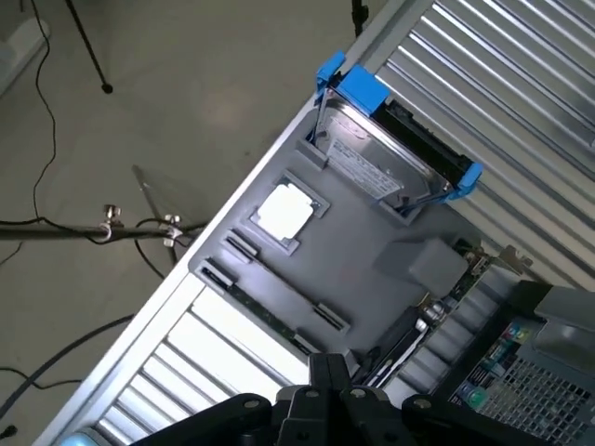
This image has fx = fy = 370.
Euclidean the surface at x=397, y=341–the gray tray at x=373, y=251: 10.0 centimeters
the gray tray at x=373, y=251 distance to camera: 36.1 centimeters
far object the surface at x=296, y=77 vs the ram at x=260, y=310: The surface at x=296, y=77
Euclidean the surface at x=296, y=77–the ram at x=260, y=310: 108.5 centimeters
the surface at x=54, y=75 or the surface at x=306, y=157 in front: The surface at x=306, y=157
distance from camera to the surface at x=397, y=341: 28.6 centimeters
